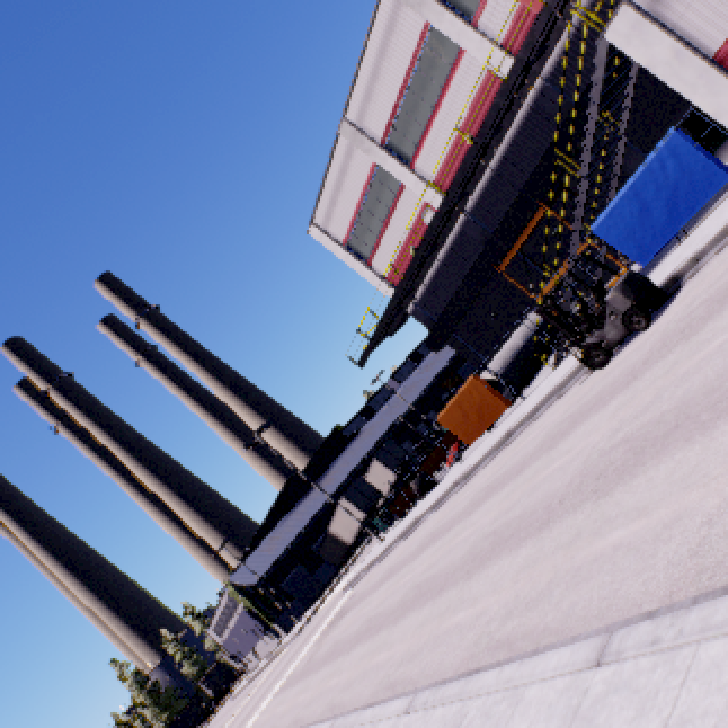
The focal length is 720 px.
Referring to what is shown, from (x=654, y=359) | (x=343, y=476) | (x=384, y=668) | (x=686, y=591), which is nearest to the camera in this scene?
(x=686, y=591)

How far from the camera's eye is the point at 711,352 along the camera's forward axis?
1014cm

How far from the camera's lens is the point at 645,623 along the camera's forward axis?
211 inches

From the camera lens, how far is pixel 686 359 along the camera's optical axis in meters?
11.1

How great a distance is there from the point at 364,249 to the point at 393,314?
13.8 feet

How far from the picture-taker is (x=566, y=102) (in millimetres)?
27654

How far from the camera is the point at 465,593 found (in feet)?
43.8

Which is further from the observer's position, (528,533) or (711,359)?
(528,533)

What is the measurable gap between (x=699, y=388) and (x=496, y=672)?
4627mm

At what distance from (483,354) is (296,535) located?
36907 mm

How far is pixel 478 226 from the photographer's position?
3442 centimetres

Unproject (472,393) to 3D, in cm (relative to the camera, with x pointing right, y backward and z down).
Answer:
(449, -2904, 119)

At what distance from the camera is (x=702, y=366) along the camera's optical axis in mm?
10064

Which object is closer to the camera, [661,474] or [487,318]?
[661,474]

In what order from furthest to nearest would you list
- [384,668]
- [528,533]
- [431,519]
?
[431,519], [384,668], [528,533]

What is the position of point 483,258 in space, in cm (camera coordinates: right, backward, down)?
(579, -3397, -502)

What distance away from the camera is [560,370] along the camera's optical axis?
23.4 meters

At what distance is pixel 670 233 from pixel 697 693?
57.6 feet

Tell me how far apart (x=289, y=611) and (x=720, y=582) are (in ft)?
216

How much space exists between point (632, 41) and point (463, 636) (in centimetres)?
1414

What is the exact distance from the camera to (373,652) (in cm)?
1817

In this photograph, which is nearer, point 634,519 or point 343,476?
point 634,519

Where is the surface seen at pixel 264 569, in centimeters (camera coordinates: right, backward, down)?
(-909, -6872, 1941)
